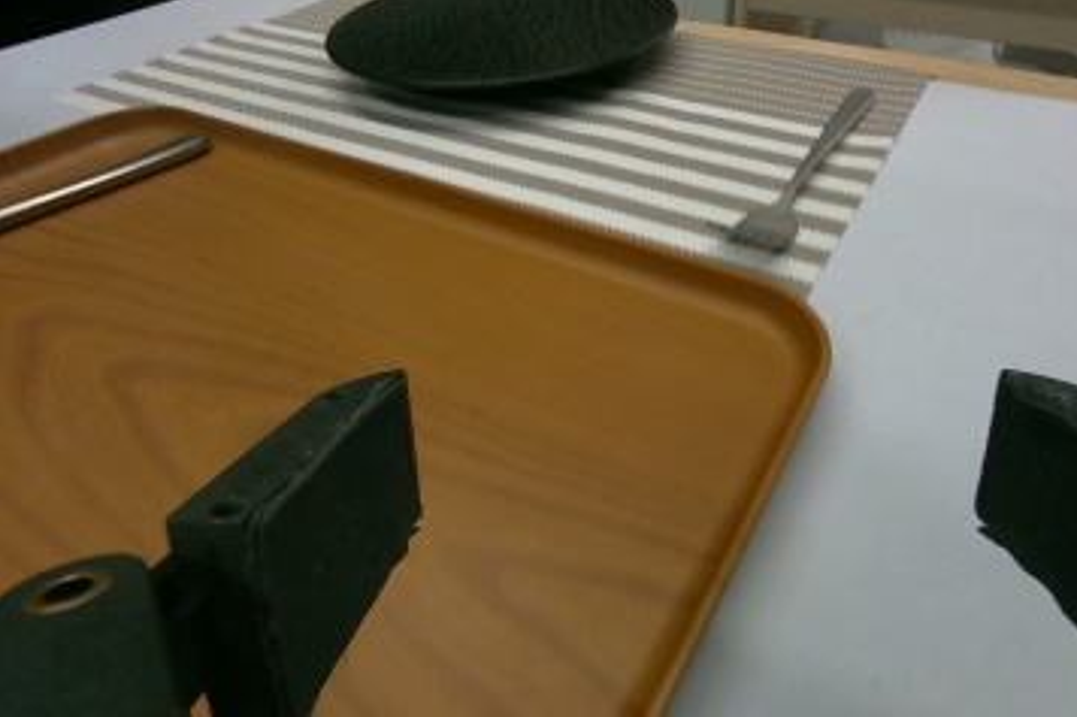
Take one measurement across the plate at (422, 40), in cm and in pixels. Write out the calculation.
Real span ≈ 19.3 cm
Edges: (328, 40), (661, 40)
Span in pixels = 661 - 328 = 333 px
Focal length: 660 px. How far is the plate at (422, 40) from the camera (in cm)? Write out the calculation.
Depth = focal length × real span / span in pixels = 660 × 19.3 / 333 = 38.3 cm
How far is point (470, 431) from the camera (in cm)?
18.7
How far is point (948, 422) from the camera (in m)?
0.189
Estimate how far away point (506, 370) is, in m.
0.205
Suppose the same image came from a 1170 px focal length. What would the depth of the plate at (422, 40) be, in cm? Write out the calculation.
Depth = focal length × real span / span in pixels = 1170 × 19.3 / 333 = 67.8 cm
